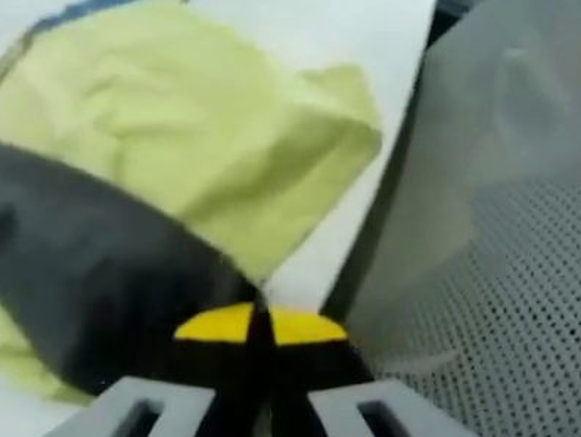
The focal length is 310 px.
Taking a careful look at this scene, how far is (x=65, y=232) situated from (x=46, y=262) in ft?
0.060

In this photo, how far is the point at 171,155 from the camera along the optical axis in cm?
17.4

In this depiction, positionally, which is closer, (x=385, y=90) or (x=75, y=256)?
(x=75, y=256)

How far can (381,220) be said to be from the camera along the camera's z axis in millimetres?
203

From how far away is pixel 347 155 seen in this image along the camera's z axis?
0.574 ft

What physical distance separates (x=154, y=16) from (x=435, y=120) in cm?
25.7

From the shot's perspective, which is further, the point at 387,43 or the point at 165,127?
the point at 387,43

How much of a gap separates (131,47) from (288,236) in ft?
0.660

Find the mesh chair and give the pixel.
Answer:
[571,272]

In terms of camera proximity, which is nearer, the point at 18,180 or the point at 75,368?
the point at 75,368

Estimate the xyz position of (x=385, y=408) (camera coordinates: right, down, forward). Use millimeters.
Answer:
(22, 43, 60)

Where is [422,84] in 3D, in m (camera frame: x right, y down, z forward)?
(0.114, -0.107, 0.230)

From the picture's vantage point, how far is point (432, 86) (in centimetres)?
21.8

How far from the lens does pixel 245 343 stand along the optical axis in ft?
0.282

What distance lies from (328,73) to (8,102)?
29.0 cm

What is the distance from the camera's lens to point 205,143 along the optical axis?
6.96 inches

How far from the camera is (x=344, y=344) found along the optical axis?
0.279 feet

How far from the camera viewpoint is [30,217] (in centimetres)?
12.2
